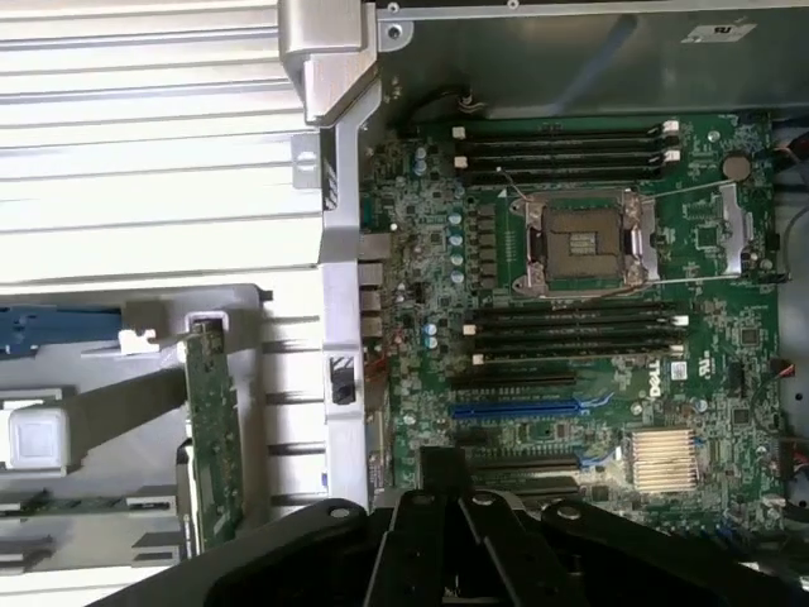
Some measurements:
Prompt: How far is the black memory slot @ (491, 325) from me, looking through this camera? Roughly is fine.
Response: Its depth is about 0.35 m.

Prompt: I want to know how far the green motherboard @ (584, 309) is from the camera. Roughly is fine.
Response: Approximately 0.35 m.

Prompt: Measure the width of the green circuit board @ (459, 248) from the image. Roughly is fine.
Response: Approximately 0.28 m.

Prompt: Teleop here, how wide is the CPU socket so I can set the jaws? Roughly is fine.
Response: About 0.09 m, judging by the image.

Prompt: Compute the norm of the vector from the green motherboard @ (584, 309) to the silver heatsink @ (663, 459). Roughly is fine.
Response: I'd say 0.12 m.

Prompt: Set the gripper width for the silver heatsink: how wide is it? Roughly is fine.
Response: My estimate is 0.05 m.

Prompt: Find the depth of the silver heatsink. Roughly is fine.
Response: It's 0.35 m away.

